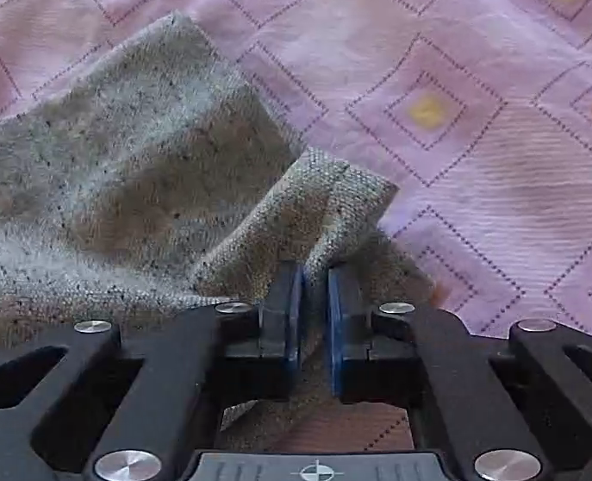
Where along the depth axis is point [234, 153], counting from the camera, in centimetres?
17.5 centimetres
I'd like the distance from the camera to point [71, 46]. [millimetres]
236 millimetres
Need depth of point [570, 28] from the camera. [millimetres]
208 millimetres
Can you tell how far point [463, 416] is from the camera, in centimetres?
6.9 centimetres
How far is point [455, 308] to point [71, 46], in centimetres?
17.4 centimetres
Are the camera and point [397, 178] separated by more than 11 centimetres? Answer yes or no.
Yes
